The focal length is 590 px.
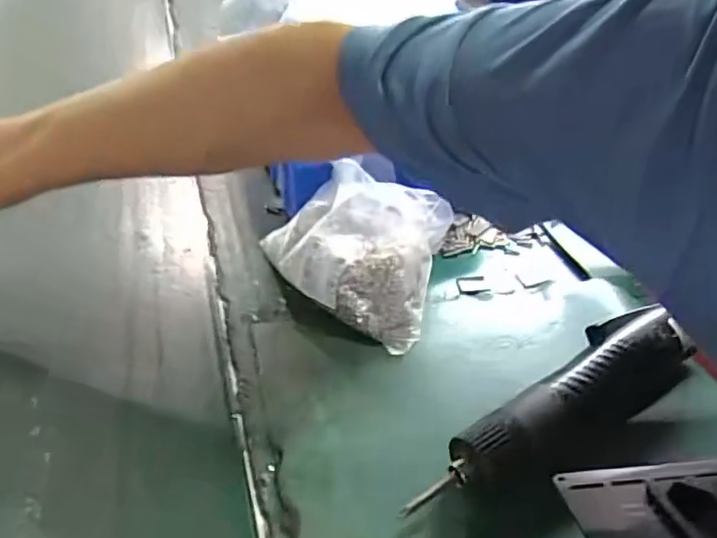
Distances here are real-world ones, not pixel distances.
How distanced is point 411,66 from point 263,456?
21.2 centimetres

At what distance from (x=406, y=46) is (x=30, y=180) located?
25.8 centimetres

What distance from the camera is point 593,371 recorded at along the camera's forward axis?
0.330 meters

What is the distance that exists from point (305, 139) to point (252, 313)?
0.145 m

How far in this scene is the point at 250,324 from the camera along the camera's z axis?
1.323 ft

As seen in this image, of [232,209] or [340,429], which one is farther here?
[232,209]

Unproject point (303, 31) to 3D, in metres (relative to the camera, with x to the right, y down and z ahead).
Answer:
(-0.027, -0.117, 0.293)

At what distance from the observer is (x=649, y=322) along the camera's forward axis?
35.1cm

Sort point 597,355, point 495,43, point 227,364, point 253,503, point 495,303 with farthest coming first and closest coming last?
1. point 495,303
2. point 227,364
3. point 597,355
4. point 253,503
5. point 495,43

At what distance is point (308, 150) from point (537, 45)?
0.441ft

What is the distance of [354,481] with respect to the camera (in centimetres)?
30.9

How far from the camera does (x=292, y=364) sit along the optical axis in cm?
37.6

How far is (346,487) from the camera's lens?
12.05 inches

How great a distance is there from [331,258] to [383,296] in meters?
0.043

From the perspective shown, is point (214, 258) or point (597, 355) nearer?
point (597, 355)

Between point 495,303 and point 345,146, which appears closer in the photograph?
point 345,146

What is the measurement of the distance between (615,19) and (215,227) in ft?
1.185

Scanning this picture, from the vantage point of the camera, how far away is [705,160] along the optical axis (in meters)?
0.218

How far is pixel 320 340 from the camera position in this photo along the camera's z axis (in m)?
0.395

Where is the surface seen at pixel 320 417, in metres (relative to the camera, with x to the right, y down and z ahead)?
(-0.022, 0.085, 0.338)

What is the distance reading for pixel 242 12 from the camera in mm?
738

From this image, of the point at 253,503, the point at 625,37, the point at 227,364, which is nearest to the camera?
the point at 625,37

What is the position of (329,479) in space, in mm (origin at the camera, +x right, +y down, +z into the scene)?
(-15, 109, 309)
